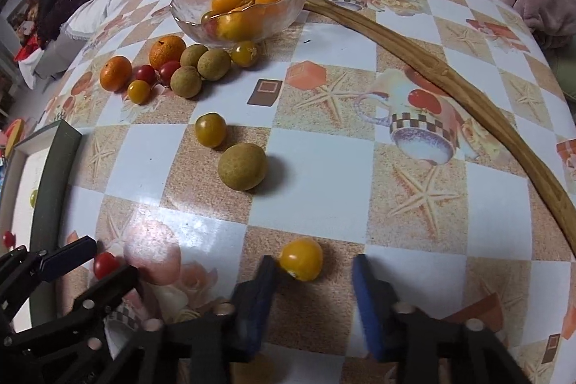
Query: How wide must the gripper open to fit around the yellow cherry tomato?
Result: 2.1cm
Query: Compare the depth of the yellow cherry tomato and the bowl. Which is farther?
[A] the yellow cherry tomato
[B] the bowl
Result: B
